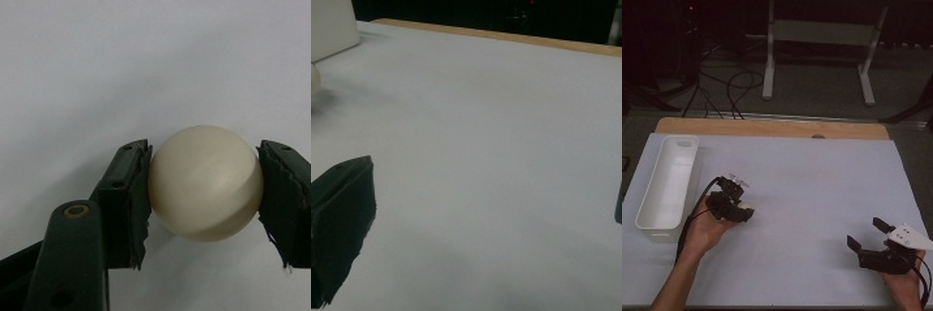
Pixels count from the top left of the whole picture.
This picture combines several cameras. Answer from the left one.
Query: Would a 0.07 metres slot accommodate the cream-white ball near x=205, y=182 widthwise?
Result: Yep.
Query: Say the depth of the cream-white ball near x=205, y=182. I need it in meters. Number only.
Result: 0.075
